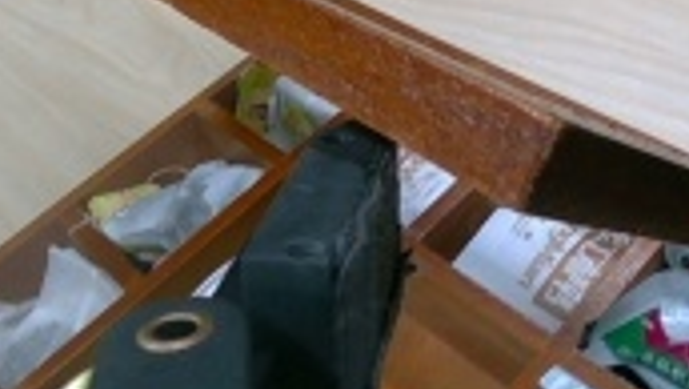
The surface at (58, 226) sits 34 cm from the camera.
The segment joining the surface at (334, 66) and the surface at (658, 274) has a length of 19 cm.
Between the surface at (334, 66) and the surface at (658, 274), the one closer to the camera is the surface at (334, 66).
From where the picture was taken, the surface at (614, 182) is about 8 cm away.
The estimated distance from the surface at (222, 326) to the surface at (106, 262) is 26 cm.
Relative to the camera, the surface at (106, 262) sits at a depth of 32 cm.
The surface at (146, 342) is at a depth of 7 cm.
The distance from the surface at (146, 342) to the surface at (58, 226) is 29 cm.
